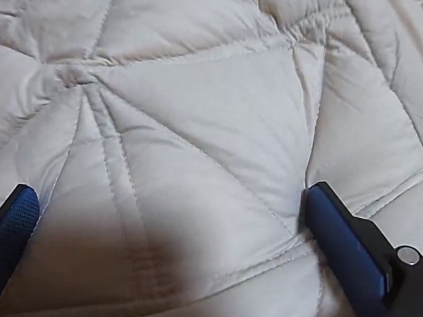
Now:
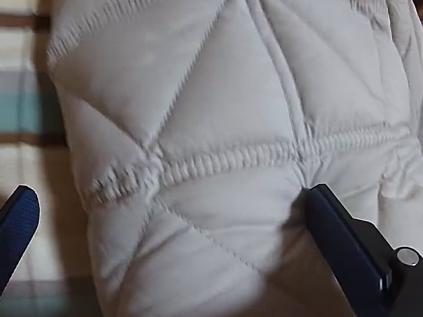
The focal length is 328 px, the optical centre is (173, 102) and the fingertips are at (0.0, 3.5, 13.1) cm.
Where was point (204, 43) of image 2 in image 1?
[54, 190]
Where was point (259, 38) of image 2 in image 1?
[105, 169]
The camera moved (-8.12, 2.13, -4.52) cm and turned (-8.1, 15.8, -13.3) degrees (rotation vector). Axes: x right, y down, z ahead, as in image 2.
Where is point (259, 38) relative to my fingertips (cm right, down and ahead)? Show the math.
Match in image 1: (105, 169)
Lens distortion: small
Corrected for the turn = (105, 169) rotated by (8.1, -15.8, 13.3) degrees = (-5, 96)
Disparity in x = -5 - 259 = -264 px
Pixels from centre = -5 - 173 = -178 px
Depth = (focal length × move right - pixels from centre × move ahead) / disparity = (328 × (-8.12) - (-178) × (-4.52)) / (-264) = (-2663.36 - 804.56) / (-264) = -3467.92 / (-264) = 13.1 cm
Right of the camera ≈ 3.6 cm
Down from the camera ≈ -2.7 cm
From the fingertips = (right, down, depth) - fingertips = (3.6, -2.7, 13.1) - (0.0, 3.5, 13.1) = (3.6, -6.2, 0.0) cm
Would closing now pinch that exact spot? no
